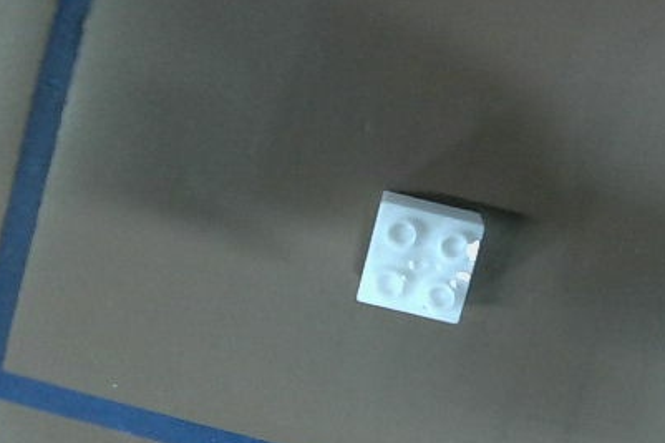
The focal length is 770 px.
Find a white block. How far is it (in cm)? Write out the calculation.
Location: (427, 241)
Edge pixels: (408, 313), (434, 203)
Apparent size = √((434 − 408)² + (313 − 203)²) = 113 px
Physical size ≈ 3.4 cm
Depth = focal length × physical size / apparent size = 770 × 3.4 / 113 = 23.2 cm
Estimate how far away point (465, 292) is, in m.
0.23
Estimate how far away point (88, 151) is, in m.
0.24
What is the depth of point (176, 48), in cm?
23.5
